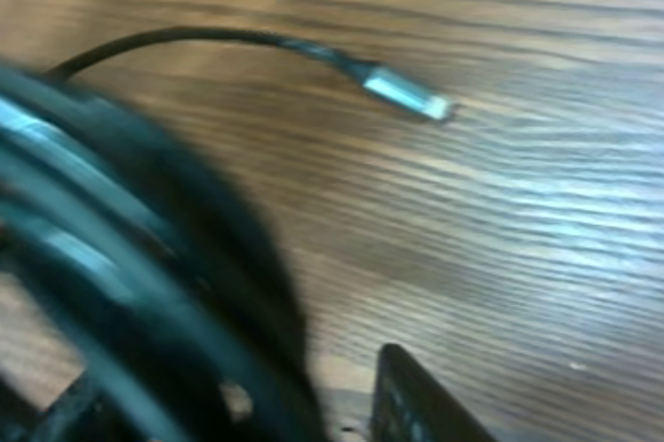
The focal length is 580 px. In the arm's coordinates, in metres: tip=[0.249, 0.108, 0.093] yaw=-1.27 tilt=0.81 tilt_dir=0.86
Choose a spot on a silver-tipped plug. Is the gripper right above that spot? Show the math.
Silver-tipped plug: at (385, 82)
Where the gripper would land: (269, 371)
Offset right in the image ≈ -0.011 m (measured in the arm's xy plane; from this camera angle, the point appears right of the landing spot)
Offset up in the image ≈ 0.088 m
Image right, in the arm's axes = (cos(yaw), sin(yaw)) = (cos(-1.27), sin(-1.27)) = (0.296, -0.955)
Image up, in the arm's axes = (-sin(yaw), cos(yaw)) = (0.955, 0.296)
Move = offset right * image right + offset up * image up = -0.011 * (0.296, -0.955) + 0.088 * (0.955, 0.296) = (0.081, 0.037) m
Target = tip + move = (0.249, 0.108) + (0.081, 0.037) = (0.330, 0.145) m
Length of the move = sqrt(0.081^2 + 0.037^2) = 0.089 m
Lined up (within 0.02 m)? 0.089 >= 0.02, so no
